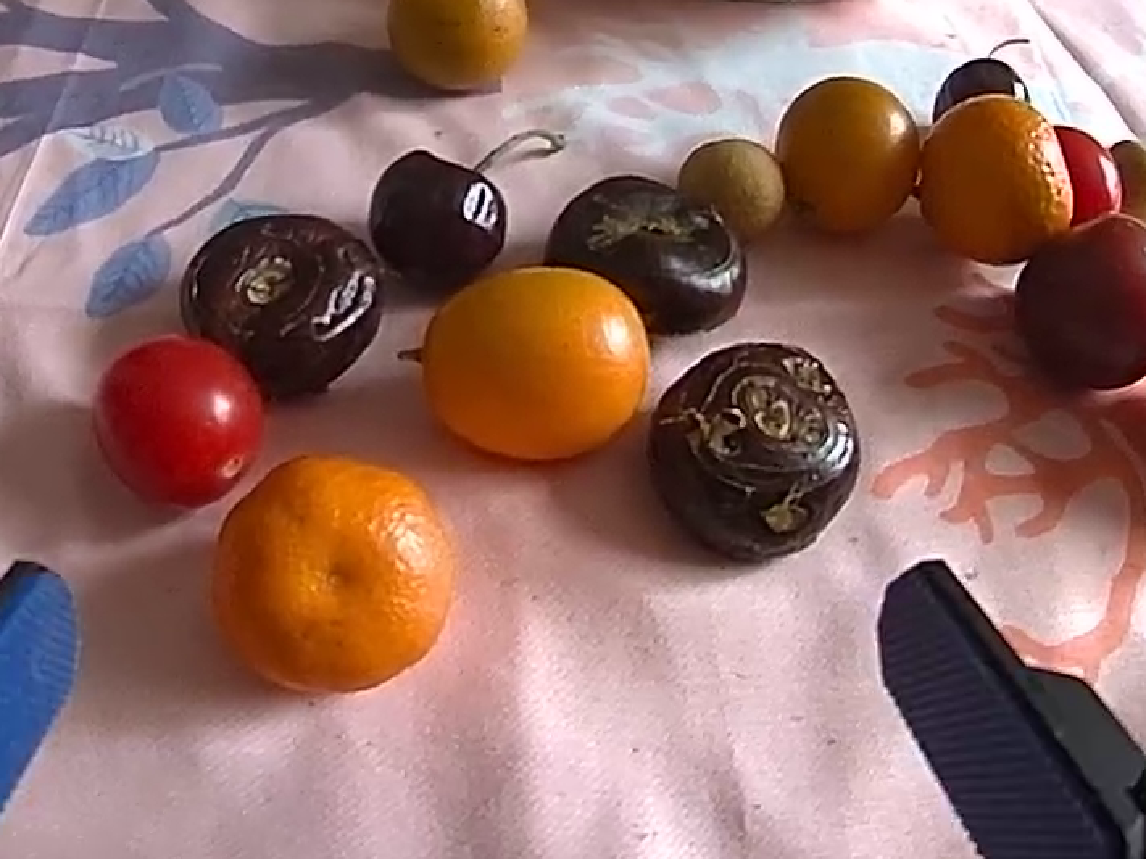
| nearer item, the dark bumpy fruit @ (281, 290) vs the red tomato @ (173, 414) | the red tomato |
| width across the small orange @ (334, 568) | 3.7 cm |
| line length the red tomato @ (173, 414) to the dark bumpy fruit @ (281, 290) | 3.8 cm |
